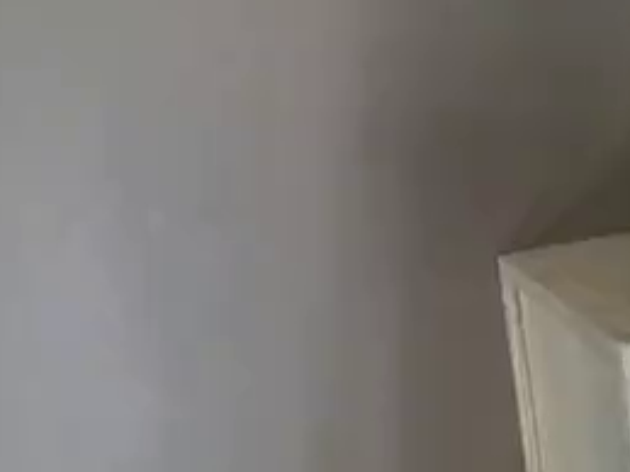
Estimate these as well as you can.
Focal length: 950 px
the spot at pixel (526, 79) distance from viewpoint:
538 mm
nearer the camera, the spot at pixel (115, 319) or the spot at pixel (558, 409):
the spot at pixel (558, 409)
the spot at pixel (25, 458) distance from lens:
558 mm
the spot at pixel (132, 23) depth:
527 mm
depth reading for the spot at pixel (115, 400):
555 mm
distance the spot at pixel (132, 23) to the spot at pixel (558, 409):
308 mm
